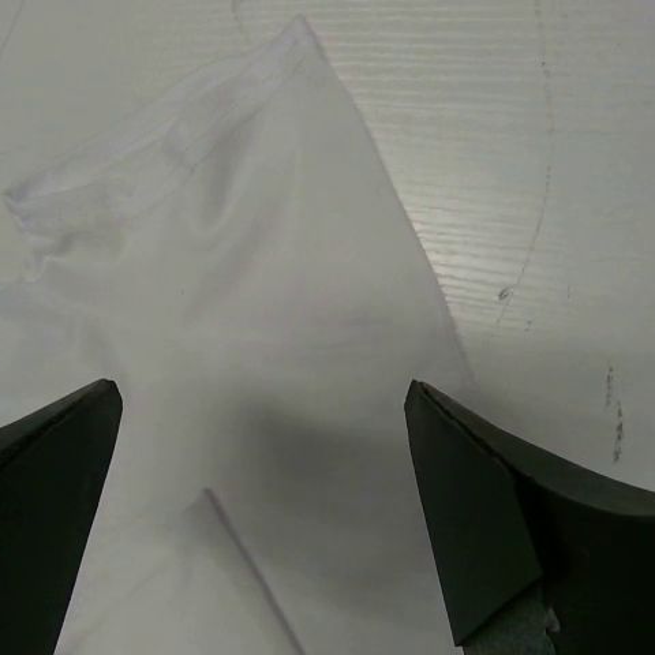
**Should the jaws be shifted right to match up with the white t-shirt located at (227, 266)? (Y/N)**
N

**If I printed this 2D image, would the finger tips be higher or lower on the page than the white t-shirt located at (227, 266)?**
The finger tips are lower in the 2D image.

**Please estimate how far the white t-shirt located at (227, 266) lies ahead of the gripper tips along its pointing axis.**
About 3.4 in along the axis.

